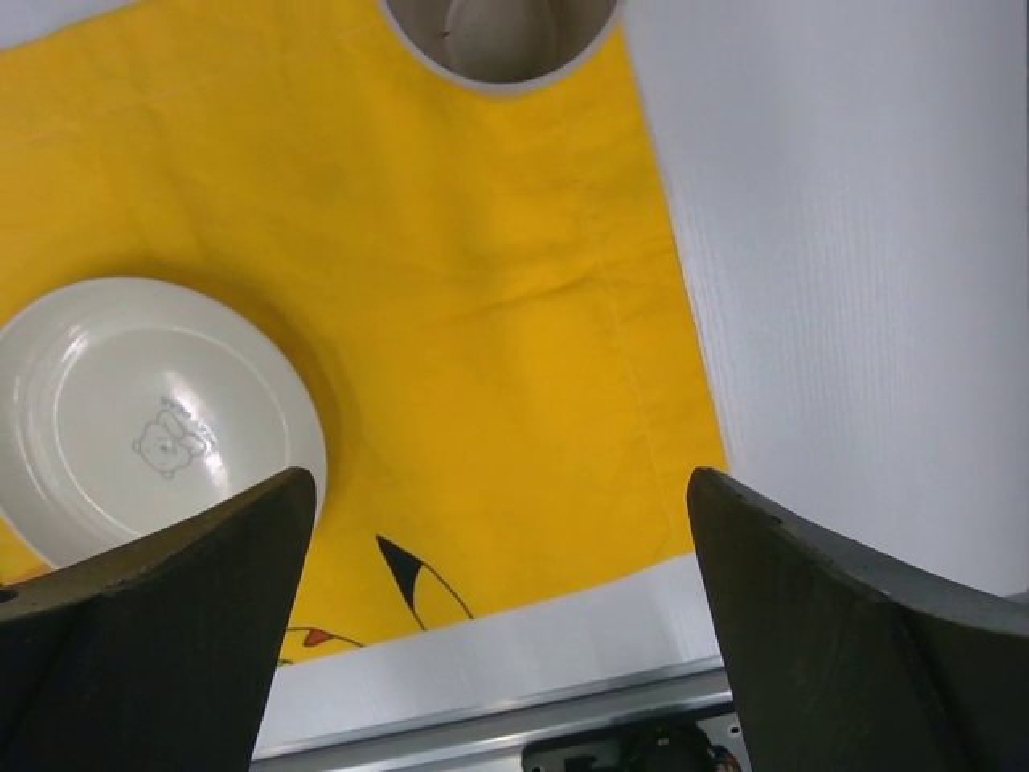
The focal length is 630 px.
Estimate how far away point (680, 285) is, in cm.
35.3
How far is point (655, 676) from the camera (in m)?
0.433
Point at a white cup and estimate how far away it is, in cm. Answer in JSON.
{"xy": [494, 47], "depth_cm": 32.0}
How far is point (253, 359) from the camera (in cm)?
35.3
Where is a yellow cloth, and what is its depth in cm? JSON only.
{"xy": [452, 253], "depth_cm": 34.7}
